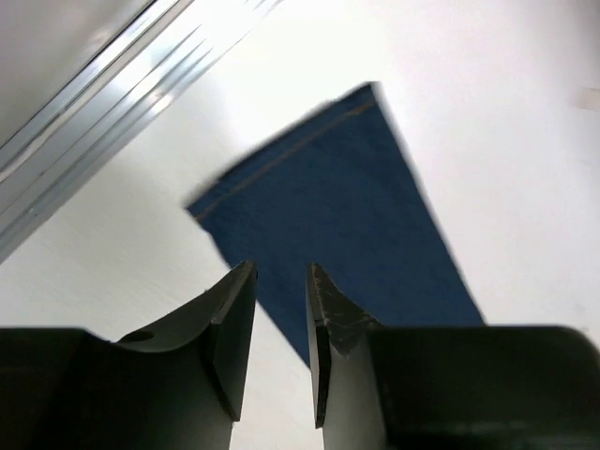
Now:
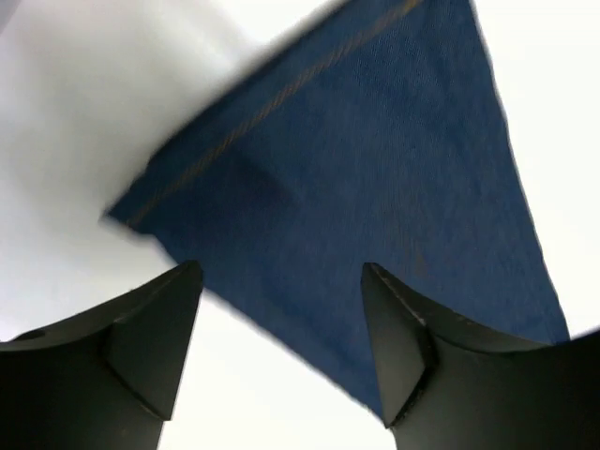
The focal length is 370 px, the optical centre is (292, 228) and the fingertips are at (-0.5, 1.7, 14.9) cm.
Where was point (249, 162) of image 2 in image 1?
[272, 186]
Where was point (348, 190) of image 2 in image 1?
[326, 211]
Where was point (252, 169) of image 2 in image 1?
[273, 190]
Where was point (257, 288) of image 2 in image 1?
[268, 278]
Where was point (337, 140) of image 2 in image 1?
[320, 178]
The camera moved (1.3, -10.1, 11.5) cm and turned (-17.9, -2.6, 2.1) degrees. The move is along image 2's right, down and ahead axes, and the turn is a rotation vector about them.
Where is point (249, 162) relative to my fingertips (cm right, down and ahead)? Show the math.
Match in image 1: (272, 186)
Lens distortion: small
Without the rotation = (272, 186) rotated by (17.9, 2.6, -2.1) degrees = (284, 61)
Parallax in y = 61 - 162 = -101 px
Pixels from centre = 61 - 228 = -167 px
Depth = (focal length * move down - pixels from centre * move ahead) / parallax = (370 * (-10.1) - (-167) * 11.5) / (-101) = (-3737 - (-1920.5)) / (-101) = -1816.5 / (-101) = 18.0 cm
Right of the camera = (x - centre x) * depth / focal length = (249 - 292) * 18.0 / 370 = -2.1 cm
Down from the camera = (y - centre y) * depth / focal length = (162 - 228) * 18.0 / 370 = -3.2 cm
Offset = (right, down, depth) - fingertips = (-2.1, -3.2, 18.0) - (-0.5, 1.7, 14.9) = (-1.6, -4.9, 3.1) cm
Between the fingers? no
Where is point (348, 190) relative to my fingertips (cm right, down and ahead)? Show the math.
Match in image 1: (326, 211)
Lens distortion: small
Without the rotation = (326, 211) rotated by (17.9, 2.6, -2.1) degrees = (343, 87)
Parallax in y = 87 - 190 = -103 px
Pixels from centre = 87 - 228 = -141 px
Depth = (focal length * move down - pixels from centre * move ahead) / parallax = (370 * (-10.1) - (-141) * 11.5) / (-103) = (-3737 - (-1621.5)) / (-103) = -2115.5 / (-103) = 20.5 cm
Right of the camera = (x - centre x) * depth / focal length = (348 - 292) * 20.5 / 370 = 3.1 cm
Down from the camera = (y - centre y) * depth / focal length = (190 - 228) * 20.5 / 370 = -2.1 cm
Offset = (right, down, depth) - fingertips = (3.1, -2.1, 20.5) - (-0.5, 1.7, 14.9) = (3.6, -3.8, 5.6) cm
Between the fingers? no
